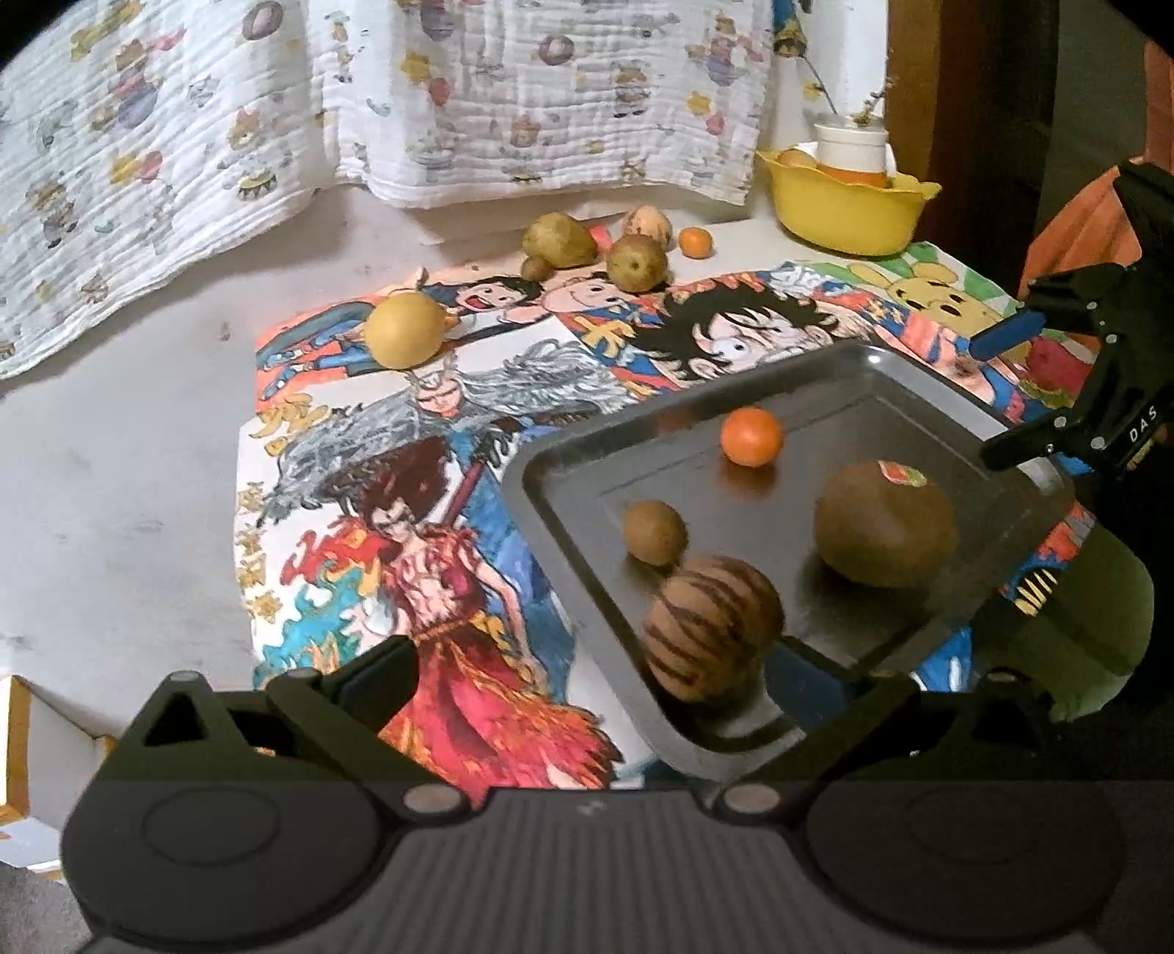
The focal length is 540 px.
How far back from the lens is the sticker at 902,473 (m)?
Around 0.202 m
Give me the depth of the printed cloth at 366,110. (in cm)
Around 30.6 cm
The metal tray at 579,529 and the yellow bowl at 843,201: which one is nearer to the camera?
The metal tray
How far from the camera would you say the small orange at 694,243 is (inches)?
Around 19.4 in
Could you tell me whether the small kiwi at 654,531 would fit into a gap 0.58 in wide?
No
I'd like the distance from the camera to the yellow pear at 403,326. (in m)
Around 0.347 m
